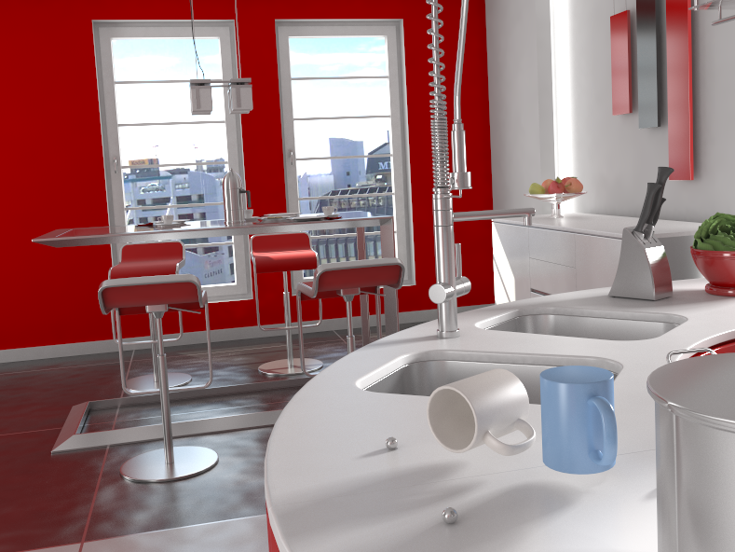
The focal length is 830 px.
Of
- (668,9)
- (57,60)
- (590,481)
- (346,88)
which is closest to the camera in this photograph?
(590,481)

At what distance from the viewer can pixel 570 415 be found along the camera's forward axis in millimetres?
879

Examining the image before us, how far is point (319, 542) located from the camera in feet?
2.65

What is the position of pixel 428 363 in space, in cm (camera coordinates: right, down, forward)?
(12, 17, 162)

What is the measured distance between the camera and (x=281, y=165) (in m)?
6.32

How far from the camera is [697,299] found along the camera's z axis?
2002 millimetres

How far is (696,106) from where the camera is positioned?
14.1 feet

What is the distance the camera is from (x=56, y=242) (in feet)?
12.7

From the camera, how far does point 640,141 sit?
486 cm

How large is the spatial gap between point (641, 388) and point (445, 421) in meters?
0.42

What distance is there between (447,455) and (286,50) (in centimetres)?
570

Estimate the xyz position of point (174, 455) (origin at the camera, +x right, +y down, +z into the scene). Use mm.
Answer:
(-861, 801, 3758)

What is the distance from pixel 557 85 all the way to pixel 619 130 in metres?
0.93

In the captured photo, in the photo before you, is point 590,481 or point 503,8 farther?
point 503,8

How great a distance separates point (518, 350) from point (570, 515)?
75cm

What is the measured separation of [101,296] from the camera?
3.33m

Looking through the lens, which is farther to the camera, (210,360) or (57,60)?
(57,60)

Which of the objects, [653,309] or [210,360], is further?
[210,360]

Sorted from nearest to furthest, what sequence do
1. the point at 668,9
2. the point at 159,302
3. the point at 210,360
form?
the point at 159,302 → the point at 210,360 → the point at 668,9

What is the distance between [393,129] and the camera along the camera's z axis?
21.6ft

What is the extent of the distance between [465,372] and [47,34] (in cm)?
526

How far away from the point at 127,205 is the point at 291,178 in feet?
4.07

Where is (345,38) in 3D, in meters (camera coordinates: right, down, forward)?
(-0.18, -1.86, 6.44)
